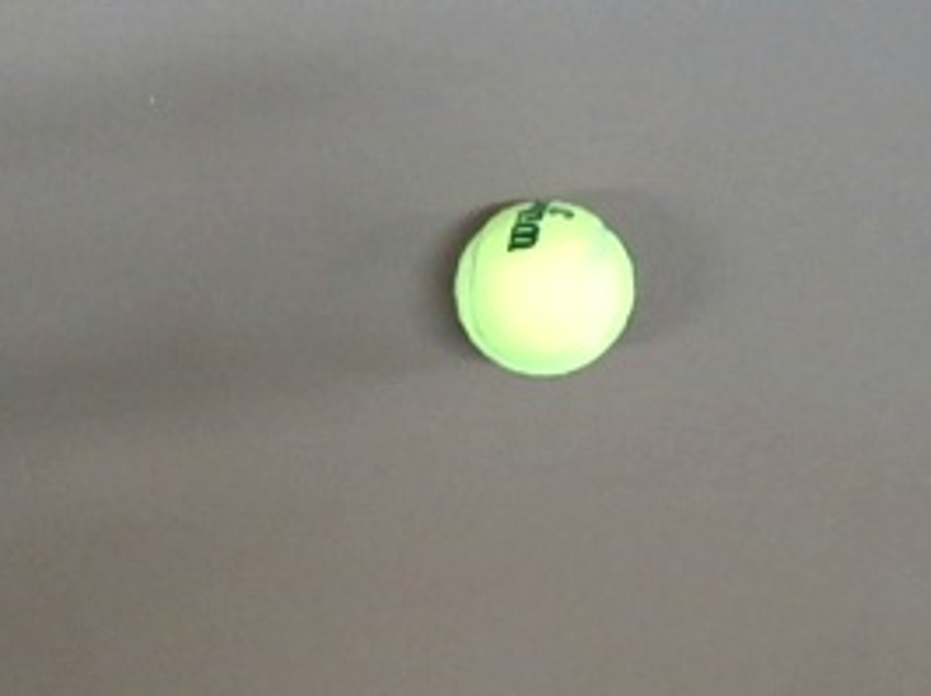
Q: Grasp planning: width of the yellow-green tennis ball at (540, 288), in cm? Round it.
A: 7
